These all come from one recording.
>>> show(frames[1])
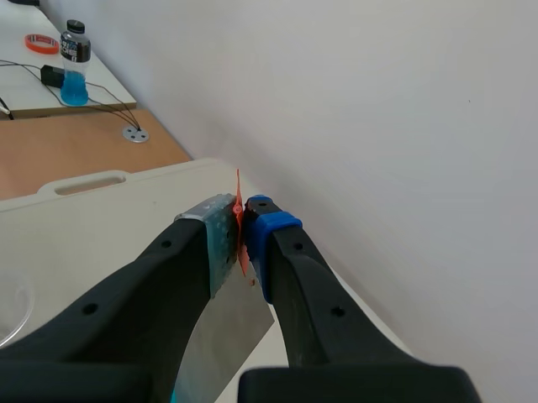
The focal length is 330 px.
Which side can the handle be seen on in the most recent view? Left.
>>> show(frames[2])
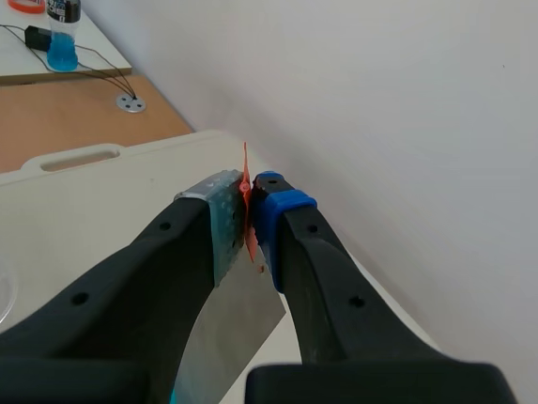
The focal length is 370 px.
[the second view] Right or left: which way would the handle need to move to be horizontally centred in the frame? Right.
